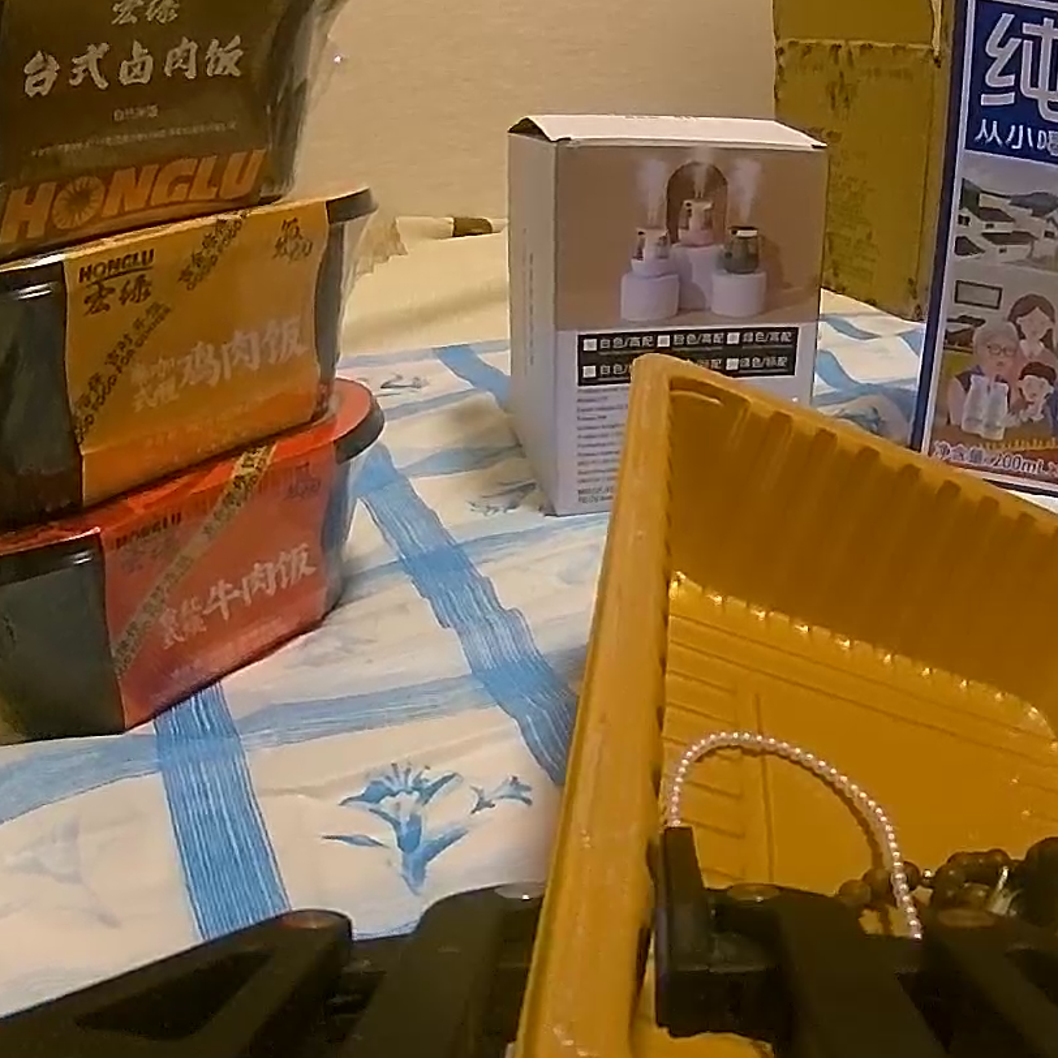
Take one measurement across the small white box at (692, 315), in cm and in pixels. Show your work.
Actual size ≈ 15.2 cm
Edge pixels: (511, 315), (817, 315)
Apparent size = 817 − 511 = 306 px
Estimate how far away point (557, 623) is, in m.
0.389
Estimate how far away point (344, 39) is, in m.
0.979
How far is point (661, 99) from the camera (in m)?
1.190
